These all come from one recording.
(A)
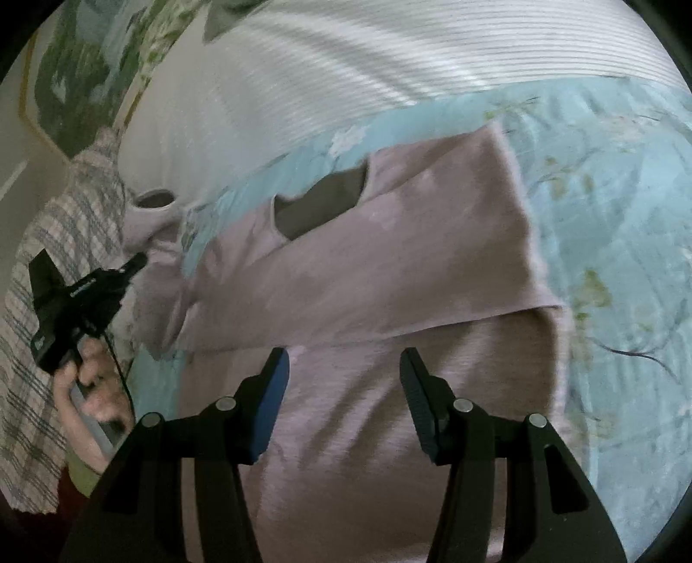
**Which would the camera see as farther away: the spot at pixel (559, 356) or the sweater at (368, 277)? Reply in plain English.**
The sweater at (368, 277), it's more distant.

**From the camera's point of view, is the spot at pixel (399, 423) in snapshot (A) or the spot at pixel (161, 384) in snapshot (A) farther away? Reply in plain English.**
I'd go with the spot at pixel (161, 384) in snapshot (A).

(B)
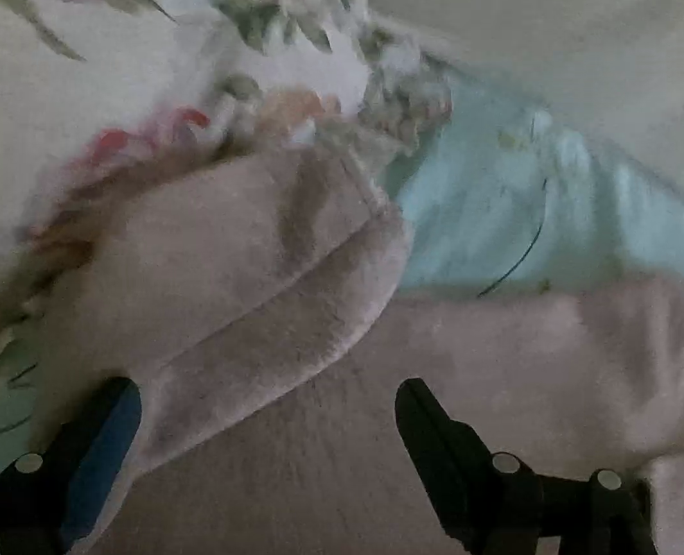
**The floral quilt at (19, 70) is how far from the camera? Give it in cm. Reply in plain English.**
Depth: 11.3 cm.

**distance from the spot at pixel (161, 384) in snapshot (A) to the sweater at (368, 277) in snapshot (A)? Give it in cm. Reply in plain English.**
It comes to 42.8 cm.

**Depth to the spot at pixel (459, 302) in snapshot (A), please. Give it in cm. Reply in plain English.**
It's roughly 17.9 cm from the lens.

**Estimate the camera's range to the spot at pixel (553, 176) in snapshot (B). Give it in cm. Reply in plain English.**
Maybe 28.6 cm.

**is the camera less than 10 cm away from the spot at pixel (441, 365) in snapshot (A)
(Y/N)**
N

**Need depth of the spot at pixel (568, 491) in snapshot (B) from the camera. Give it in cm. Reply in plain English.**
That's 6.8 cm.

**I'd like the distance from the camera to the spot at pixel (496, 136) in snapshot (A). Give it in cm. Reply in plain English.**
Its depth is about 19.4 cm.

